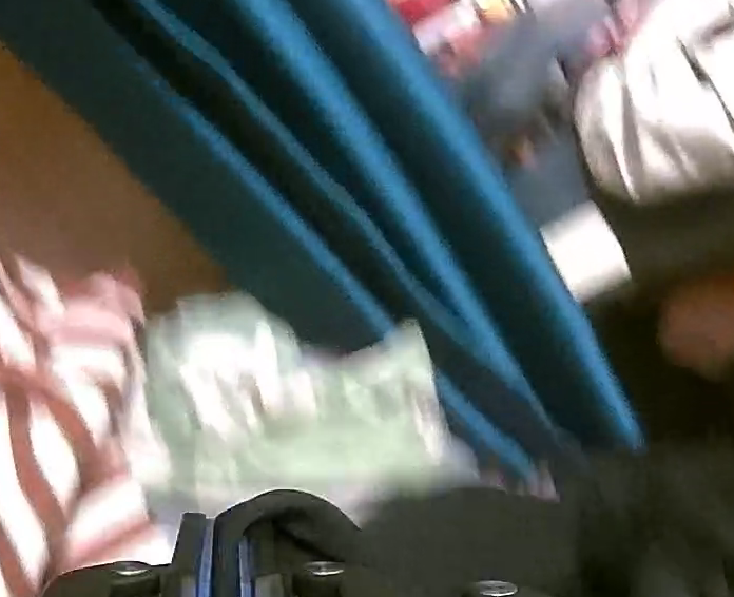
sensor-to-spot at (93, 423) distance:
40 cm.
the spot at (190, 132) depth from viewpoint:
47 cm.
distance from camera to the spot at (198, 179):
50 cm.
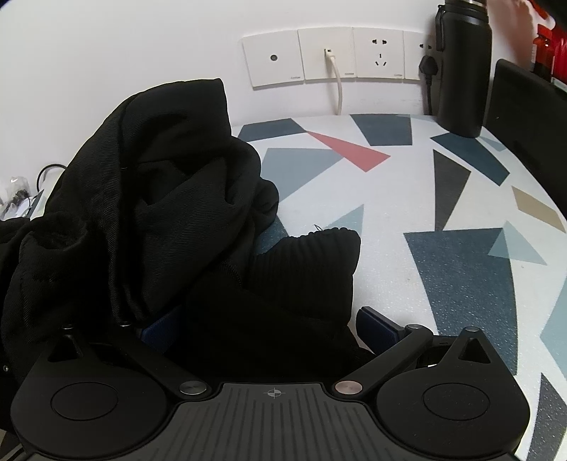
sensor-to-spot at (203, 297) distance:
12 cm.
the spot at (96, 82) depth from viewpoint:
33 cm.
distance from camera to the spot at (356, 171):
28 cm.
